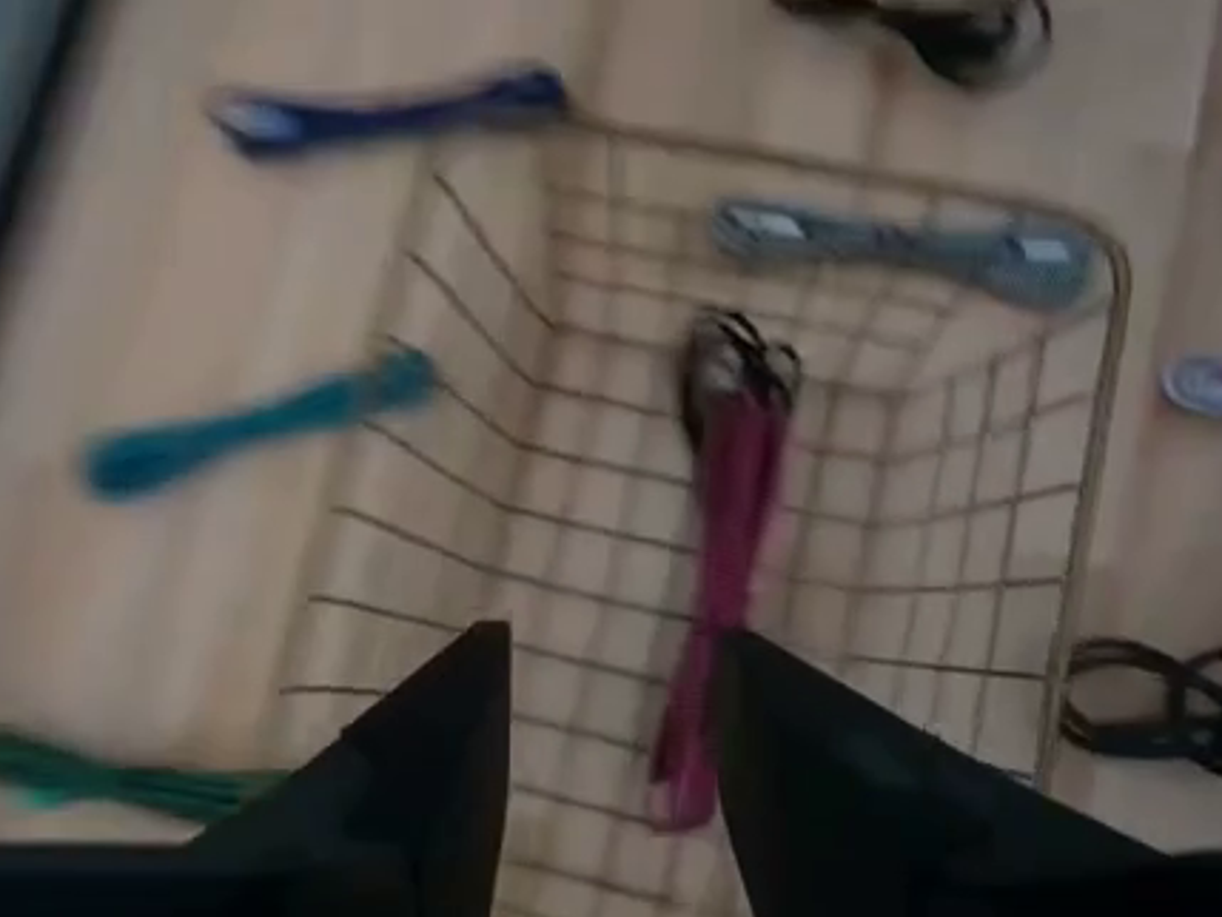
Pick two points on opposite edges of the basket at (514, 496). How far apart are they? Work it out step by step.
Physical size ≈ 32.0 cm
Edge pixels: (320, 530), (1064, 656)
Apparent size = √((1064 - 320)² + (656 - 530)²) = 755 px
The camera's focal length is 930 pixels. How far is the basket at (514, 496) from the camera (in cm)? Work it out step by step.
Depth = focal length · physical size / apparent size = 930 · 32.0 / 755 = 39.4 cm
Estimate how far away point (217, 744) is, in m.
0.402
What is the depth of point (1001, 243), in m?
0.401
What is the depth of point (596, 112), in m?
0.439
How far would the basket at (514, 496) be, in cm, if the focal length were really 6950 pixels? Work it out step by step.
Depth = focal length · physical size / apparent size = 6950 · 32.0 / 755 = 294.6 cm
